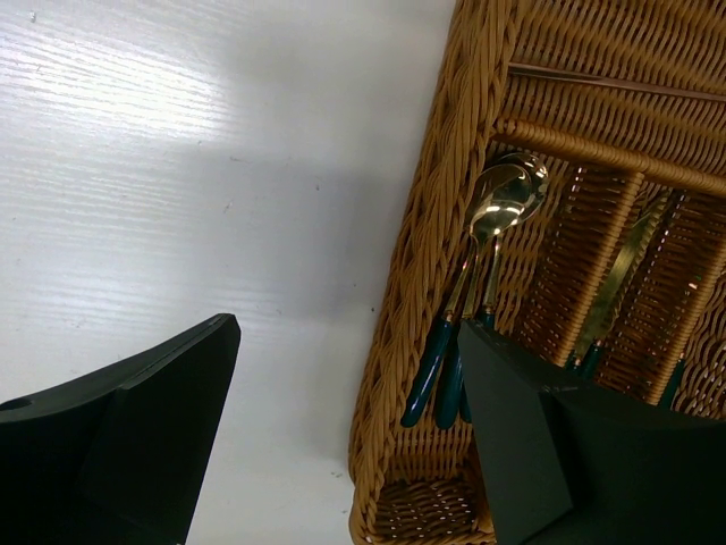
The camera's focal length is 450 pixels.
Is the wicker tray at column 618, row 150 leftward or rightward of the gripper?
right

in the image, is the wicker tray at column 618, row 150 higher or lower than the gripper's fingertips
higher

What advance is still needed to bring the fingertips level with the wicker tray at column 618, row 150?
approx. 10.7 cm

